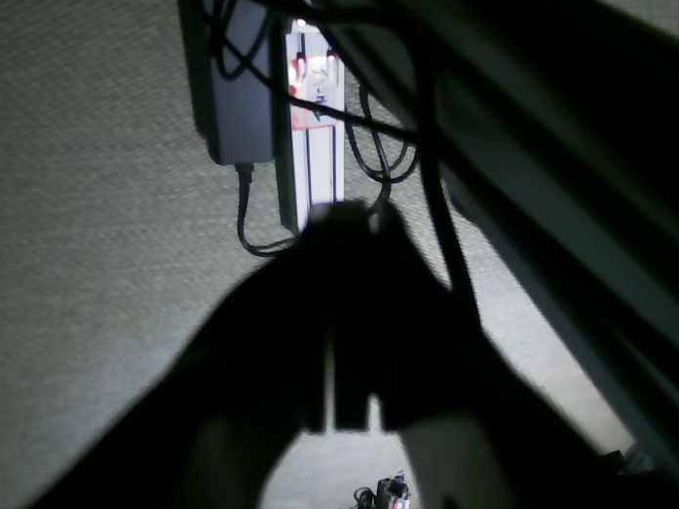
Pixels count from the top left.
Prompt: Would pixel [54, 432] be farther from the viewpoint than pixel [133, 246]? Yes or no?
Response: yes

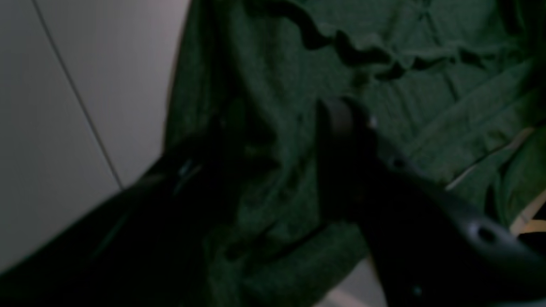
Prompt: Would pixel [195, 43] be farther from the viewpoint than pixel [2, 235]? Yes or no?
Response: yes

